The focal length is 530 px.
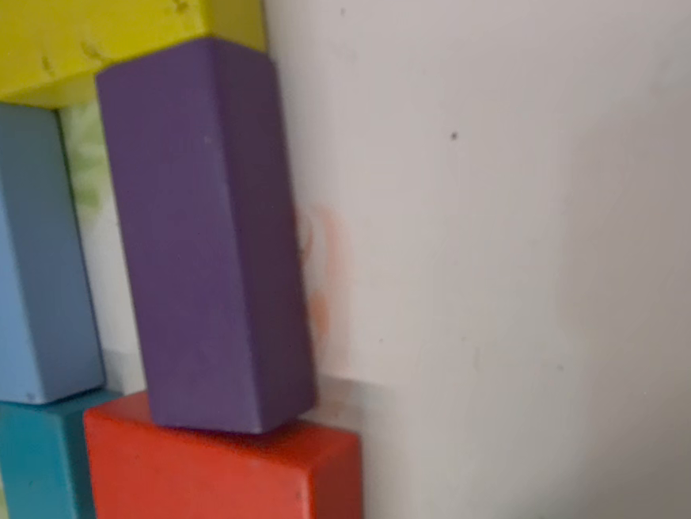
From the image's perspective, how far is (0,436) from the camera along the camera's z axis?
0.147 meters

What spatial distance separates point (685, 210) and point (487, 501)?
55mm

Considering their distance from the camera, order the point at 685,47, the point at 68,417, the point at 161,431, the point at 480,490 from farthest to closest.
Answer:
the point at 68,417, the point at 161,431, the point at 480,490, the point at 685,47

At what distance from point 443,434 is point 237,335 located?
0.039 metres

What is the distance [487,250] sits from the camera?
3.25 inches

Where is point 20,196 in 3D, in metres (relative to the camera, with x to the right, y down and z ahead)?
(-0.068, -0.012, 0.135)

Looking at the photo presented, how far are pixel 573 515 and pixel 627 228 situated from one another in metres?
0.044

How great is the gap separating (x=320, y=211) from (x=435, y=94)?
1.16 inches

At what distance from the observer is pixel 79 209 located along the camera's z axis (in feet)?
0.471

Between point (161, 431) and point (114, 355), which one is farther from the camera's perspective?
point (114, 355)

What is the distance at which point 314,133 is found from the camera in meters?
0.100

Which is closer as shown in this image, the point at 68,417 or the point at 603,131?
the point at 603,131

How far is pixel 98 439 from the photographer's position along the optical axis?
125mm

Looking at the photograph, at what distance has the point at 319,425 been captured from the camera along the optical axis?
0.345 ft

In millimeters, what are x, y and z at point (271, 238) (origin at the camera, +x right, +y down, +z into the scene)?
(-12, -3, 99)

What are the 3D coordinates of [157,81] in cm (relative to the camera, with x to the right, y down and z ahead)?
(-3.0, -2.7, 9.9)

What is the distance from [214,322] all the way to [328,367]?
0.072 feet

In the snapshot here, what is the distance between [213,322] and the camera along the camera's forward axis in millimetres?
100

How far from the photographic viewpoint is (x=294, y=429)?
0.343 ft

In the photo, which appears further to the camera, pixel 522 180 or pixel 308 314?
pixel 308 314

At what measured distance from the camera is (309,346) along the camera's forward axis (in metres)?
0.104

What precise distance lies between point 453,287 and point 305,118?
39 mm

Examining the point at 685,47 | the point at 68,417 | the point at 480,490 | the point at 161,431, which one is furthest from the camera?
the point at 68,417
